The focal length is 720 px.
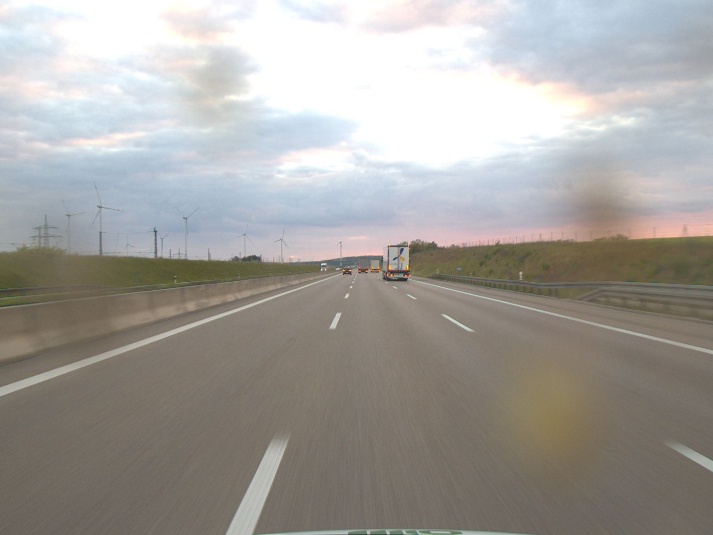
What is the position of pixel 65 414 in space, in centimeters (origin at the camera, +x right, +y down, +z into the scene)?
(-301, 145, 750)

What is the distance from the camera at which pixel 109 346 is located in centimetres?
1383

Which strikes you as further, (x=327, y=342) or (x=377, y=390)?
(x=327, y=342)

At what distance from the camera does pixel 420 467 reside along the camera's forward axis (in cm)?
542

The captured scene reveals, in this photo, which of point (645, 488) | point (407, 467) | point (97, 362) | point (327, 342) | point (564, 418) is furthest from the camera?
point (327, 342)

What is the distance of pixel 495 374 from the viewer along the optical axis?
34.0 ft

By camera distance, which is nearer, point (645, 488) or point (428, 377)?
point (645, 488)

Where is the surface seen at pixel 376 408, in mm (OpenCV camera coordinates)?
(222, 1458, 7821)

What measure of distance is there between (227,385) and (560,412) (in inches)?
166

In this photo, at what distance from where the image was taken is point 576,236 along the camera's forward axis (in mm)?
69450

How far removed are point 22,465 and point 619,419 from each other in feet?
18.1

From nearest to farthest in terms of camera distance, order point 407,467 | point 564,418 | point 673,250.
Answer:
point 407,467 → point 564,418 → point 673,250

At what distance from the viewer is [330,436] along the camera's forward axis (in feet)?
21.3

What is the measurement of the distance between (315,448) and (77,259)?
7860 cm

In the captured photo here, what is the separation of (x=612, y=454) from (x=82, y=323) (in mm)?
11570

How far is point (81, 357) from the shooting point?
12.2 m

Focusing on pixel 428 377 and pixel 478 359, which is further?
pixel 478 359

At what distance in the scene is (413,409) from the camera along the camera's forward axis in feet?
25.5

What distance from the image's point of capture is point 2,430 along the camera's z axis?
6.77 meters

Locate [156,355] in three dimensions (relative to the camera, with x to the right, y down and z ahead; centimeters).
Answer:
(-347, 145, 1254)

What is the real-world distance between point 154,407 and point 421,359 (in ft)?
17.5

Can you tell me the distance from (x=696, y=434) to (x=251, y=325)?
1347 cm

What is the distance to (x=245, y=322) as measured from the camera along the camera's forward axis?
19641mm
